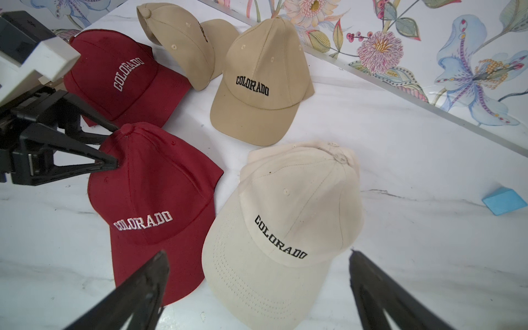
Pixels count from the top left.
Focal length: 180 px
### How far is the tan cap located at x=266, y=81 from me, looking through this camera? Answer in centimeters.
It's about 34.3 cm away.

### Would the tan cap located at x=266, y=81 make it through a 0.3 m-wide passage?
yes

